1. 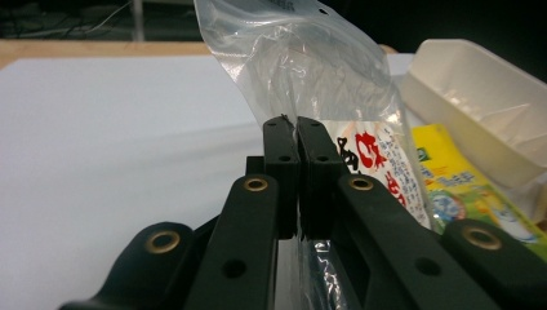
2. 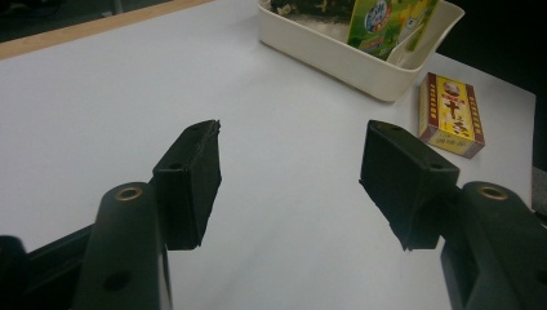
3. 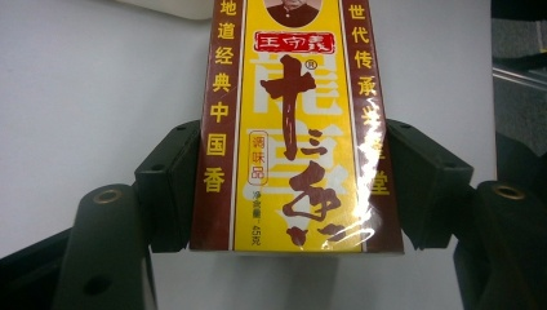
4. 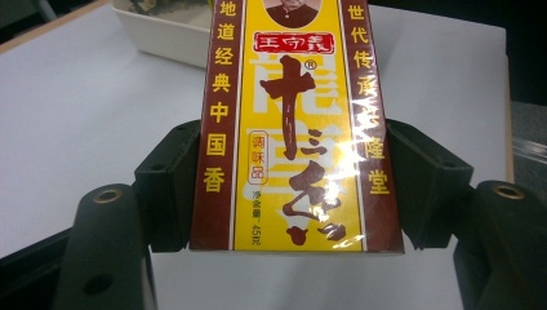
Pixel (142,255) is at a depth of 4.9 centimetres.
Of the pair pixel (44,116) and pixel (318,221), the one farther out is pixel (44,116).
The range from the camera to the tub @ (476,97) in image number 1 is 44.9 centimetres.
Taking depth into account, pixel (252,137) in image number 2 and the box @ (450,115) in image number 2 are 22.2 centimetres apart.
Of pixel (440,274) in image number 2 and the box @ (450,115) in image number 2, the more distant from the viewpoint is the box @ (450,115) in image number 2.
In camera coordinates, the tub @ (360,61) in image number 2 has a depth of 32.1 centimetres.
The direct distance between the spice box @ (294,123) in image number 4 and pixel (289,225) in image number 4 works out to 2.9 centimetres.
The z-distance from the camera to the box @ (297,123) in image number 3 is 8.1 centimetres.
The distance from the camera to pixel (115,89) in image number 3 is 14.8 centimetres.
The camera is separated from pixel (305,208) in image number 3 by 7.3 centimetres.
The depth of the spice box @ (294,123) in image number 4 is 8.1 centimetres.
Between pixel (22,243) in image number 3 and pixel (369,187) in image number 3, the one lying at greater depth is pixel (22,243) in image number 3.
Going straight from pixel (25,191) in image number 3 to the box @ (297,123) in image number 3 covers 12.6 centimetres.
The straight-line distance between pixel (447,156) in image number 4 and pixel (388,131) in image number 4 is 1.9 centimetres.
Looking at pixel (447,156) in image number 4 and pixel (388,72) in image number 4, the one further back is pixel (388,72) in image number 4.
